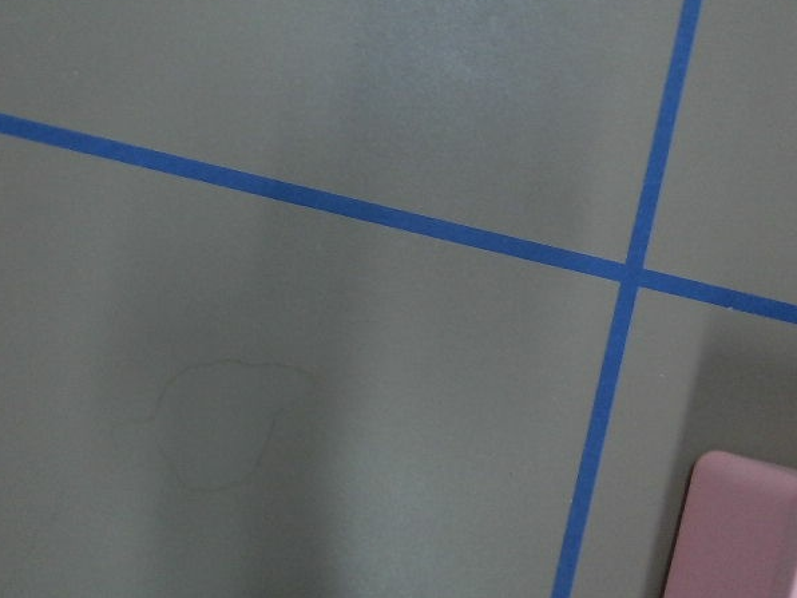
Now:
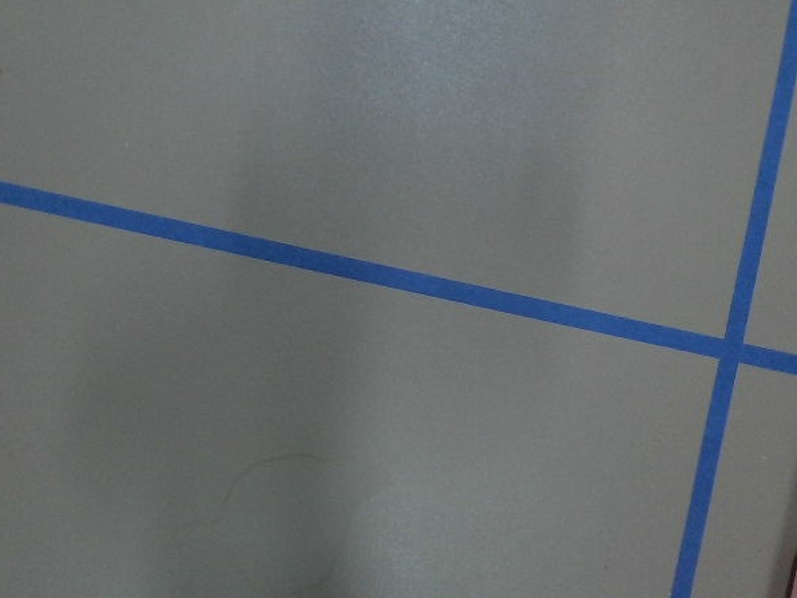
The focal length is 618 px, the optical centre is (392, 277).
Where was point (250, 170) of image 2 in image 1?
[190, 99]
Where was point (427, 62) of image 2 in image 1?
[354, 4]
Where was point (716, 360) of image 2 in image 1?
[617, 284]
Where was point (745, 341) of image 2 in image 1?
[645, 267]
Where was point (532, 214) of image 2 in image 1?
[449, 145]
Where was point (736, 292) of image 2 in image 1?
[637, 221]
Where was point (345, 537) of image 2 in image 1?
[270, 437]
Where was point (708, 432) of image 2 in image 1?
[608, 350]
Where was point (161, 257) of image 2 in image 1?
[106, 177]
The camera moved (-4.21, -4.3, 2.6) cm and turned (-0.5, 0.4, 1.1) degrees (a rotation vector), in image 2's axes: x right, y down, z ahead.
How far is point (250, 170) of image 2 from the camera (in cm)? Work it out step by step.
In image 1: (190, 99)
Lens distortion: small
With the camera's turn undone = (190, 99) rotated by (0.5, -0.4, -1.1) degrees = (181, 97)
Disparity in y = 97 - 170 = -73 px
Pixels from centre = 97 - 277 = -180 px
Depth = (focal length * move down - pixels from centre * move ahead) / disparity = (618 * (-4.3) - (-180) * 2.6) / (-73) = (-2657.4 - (-468)) / (-73) = -2189.4 / (-73) = 30.0 cm
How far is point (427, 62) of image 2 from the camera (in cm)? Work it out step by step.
In image 1: (354, 4)
Lens distortion: small
With the camera's turn undone = (354, 4) rotated by (0.5, -0.4, -1.1) degrees = (344, -2)
Disparity in x = 344 - 427 = -83 px
Pixels from centre = 344 - 392 = -48 px
Depth = (focal length * move right - pixels from centre * move ahead) / disparity = (618 * (-4.21) - (-48) * 2.6) / (-83) = (-2601.78 - (-124.8)) / (-83) = -2476.98 / (-83) = 29.8 cm
